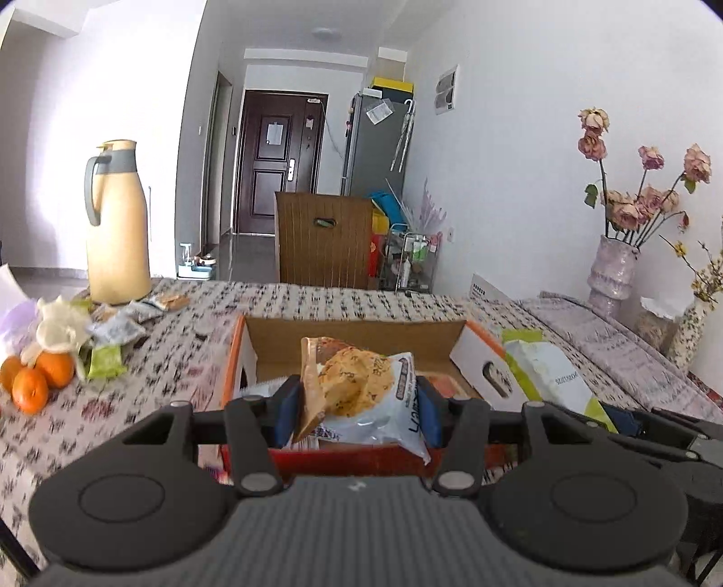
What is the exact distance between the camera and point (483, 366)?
44.0 centimetres

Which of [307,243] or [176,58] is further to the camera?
[176,58]

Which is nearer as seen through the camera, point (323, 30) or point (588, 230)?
point (588, 230)

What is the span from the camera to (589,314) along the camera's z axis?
74.8cm

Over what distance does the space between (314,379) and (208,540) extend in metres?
0.097

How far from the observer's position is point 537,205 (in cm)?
122.9

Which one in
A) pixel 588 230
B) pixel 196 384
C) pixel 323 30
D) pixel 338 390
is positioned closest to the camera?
pixel 338 390

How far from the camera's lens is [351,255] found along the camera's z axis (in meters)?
1.334

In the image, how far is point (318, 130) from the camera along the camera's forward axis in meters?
4.379

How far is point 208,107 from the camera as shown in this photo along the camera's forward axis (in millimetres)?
2731

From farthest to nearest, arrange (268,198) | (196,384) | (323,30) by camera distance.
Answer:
(268,198)
(323,30)
(196,384)

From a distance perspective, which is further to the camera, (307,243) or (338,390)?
(307,243)

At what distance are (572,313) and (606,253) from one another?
188 mm

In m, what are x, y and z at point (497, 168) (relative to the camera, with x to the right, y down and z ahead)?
(0.704, -0.675, 1.527)

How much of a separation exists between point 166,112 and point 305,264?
6.923 ft

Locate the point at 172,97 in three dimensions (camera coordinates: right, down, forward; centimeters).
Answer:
(-150.9, -164.8, 205.6)

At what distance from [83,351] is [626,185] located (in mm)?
1337

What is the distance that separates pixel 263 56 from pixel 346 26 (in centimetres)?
141.2

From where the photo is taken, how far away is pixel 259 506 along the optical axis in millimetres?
50

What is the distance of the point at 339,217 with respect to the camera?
1293 mm

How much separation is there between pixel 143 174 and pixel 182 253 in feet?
2.635

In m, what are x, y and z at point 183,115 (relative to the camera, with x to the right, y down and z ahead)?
(-1.421, -1.505, 2.167)

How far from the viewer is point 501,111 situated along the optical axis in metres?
1.440
